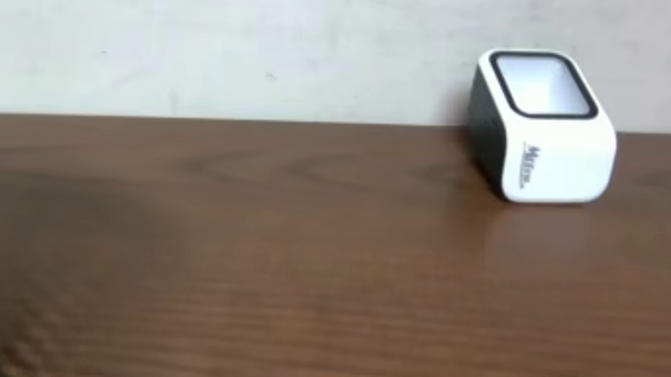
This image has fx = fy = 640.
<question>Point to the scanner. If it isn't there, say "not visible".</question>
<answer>column 544, row 130</answer>
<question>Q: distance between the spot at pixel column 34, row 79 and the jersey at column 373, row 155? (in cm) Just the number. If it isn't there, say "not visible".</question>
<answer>not visible</answer>
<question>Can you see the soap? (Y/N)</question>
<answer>N</answer>
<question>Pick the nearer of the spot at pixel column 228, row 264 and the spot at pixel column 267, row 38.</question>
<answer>spot at pixel column 228, row 264</answer>
